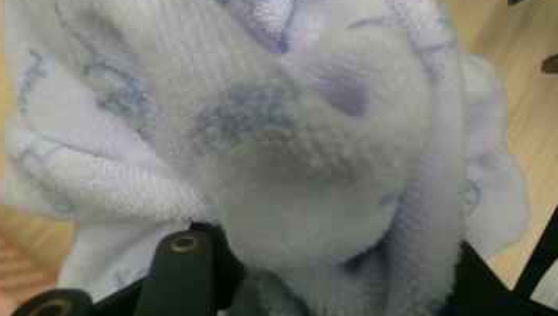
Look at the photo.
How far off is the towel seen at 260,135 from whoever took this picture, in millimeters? ~57 millimeters.
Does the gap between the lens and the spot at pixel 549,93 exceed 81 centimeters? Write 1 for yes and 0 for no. 0
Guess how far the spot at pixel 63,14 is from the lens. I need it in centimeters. ~7.2 centimeters.
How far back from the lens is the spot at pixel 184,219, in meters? ~0.081 meters.
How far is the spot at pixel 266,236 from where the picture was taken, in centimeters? ~6.2 centimeters.
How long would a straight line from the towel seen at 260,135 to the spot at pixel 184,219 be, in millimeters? ~36 millimeters.
